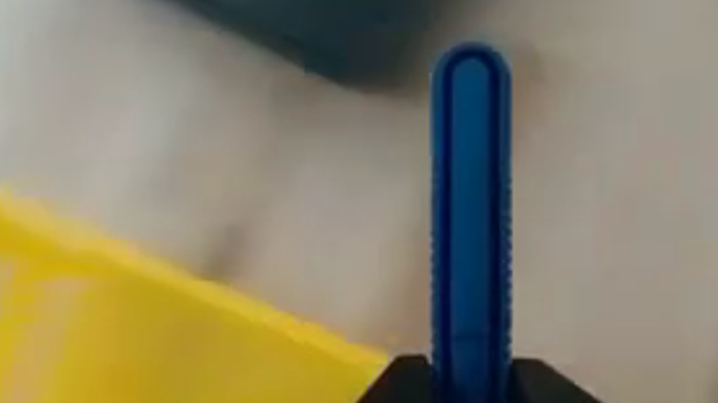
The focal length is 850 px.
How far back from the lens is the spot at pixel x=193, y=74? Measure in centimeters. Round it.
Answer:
I'd estimate 27 cm.
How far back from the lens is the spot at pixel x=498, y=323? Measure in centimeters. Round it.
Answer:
I'd estimate 10 cm.
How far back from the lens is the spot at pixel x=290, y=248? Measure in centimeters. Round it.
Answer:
I'd estimate 24 cm.
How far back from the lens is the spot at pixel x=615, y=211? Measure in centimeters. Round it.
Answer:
I'd estimate 22 cm.
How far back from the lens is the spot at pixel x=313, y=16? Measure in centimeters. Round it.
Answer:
I'd estimate 26 cm.
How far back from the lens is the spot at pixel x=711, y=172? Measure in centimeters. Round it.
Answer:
I'd estimate 21 cm.
